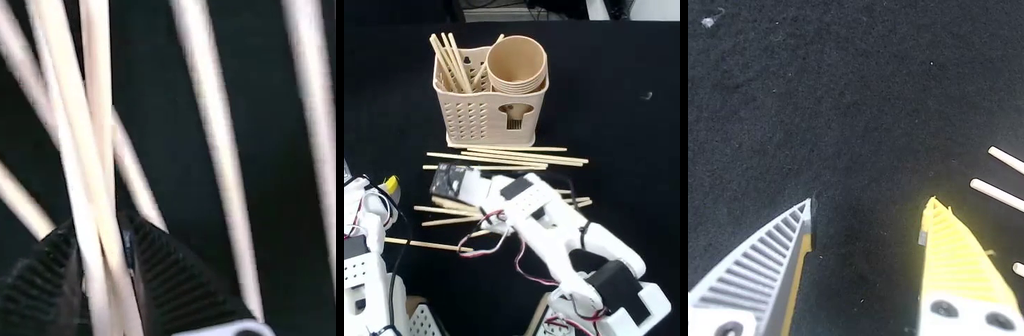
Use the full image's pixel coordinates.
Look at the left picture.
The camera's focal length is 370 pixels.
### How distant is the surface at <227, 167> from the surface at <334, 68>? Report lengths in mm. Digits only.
47

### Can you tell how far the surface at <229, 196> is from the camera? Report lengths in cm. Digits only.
13.5

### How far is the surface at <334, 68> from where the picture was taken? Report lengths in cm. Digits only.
13.0

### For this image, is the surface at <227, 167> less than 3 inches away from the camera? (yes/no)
no

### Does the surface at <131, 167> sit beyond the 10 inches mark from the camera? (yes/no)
no

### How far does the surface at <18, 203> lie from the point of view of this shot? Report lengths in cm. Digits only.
12.1

